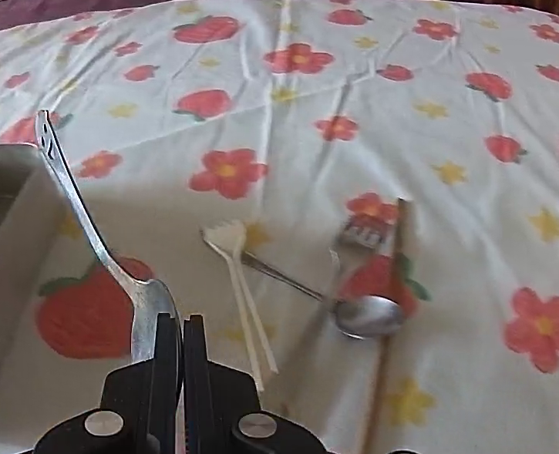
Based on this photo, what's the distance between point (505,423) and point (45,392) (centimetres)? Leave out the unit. 25.0
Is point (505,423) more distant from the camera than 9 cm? yes
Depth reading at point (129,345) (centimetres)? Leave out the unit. 25.2
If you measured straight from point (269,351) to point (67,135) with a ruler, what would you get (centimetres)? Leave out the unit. 28.4
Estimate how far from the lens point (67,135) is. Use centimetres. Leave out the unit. 39.6
